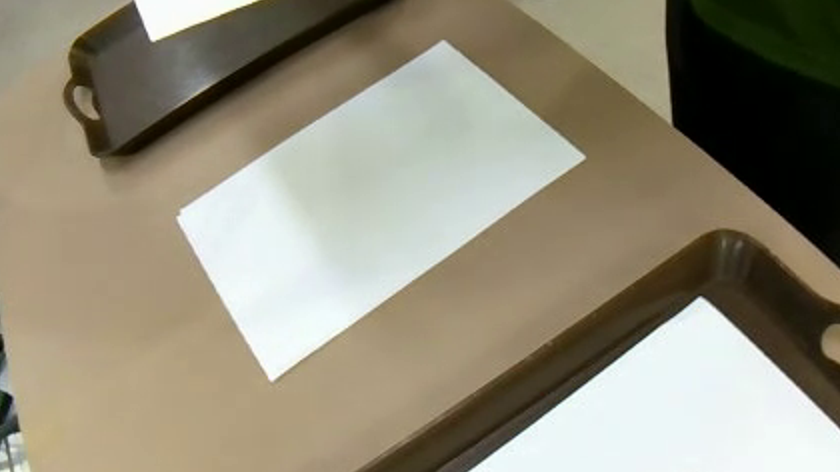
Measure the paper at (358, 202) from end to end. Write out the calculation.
Actual span ≈ 29.7 cm
Opposite edges: (223, 298), (511, 95)
Span in pixels = √((511 - 223)² + (298 - 95)²) = 352 px
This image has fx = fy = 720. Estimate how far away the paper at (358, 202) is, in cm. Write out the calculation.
Distance = focal length × actual span / span in pixels = 720 × 29.7 / 352 = 60.8 cm
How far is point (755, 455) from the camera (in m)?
0.407
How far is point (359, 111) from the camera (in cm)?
63.9
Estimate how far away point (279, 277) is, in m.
0.555
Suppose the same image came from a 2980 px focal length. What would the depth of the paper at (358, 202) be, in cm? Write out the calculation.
Distance = focal length × actual span / span in pixels = 2980 × 29.7 / 352 = 251.4 cm
